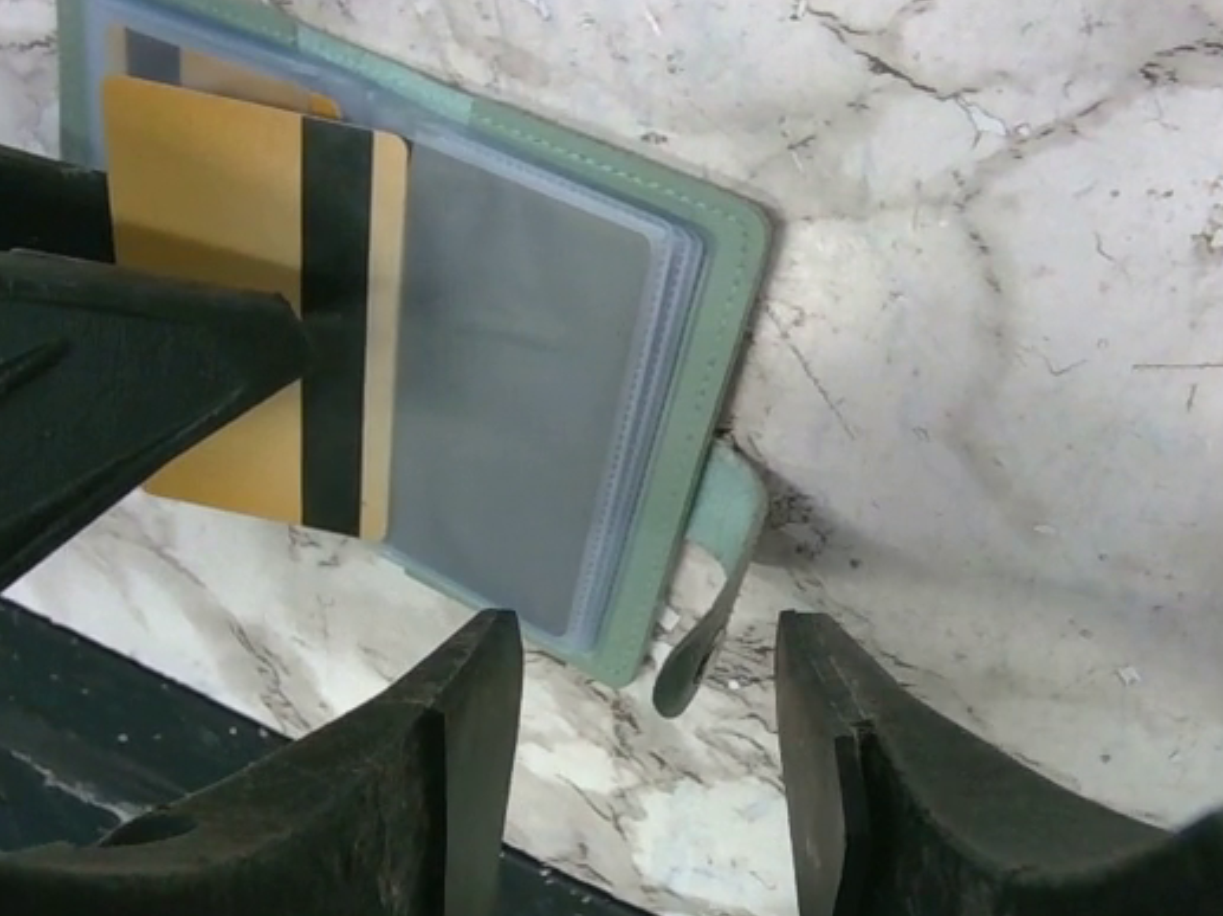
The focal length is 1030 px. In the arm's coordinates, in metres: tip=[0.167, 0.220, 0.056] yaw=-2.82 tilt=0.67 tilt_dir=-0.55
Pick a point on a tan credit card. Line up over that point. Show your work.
Tan credit card: at (254, 190)
Going straight down, the gripper lands at: (770, 520)
Error right in the image ~ -0.090 m
Error up in the image ~ 0.057 m
Image right, in the arm's axes = (cos(yaw), sin(yaw)) = (cos(-2.82), sin(-2.82)) = (-0.949, -0.316)
Image up, in the arm's axes = (-sin(yaw), cos(yaw)) = (0.316, -0.949)
Move = error right * image right + error up * image up = -0.090 * (-0.949, -0.316) + 0.057 * (0.316, -0.949) = (0.103, -0.026) m
Target = tip + move = (0.167, 0.220) + (0.103, -0.026) = (0.270, 0.194) m
Length of the move = sqrt(0.103**2 + (-0.026)**2) = 0.106 m
Lined up before moving (within 0.02 m)? 0.106 >= 0.02, so no
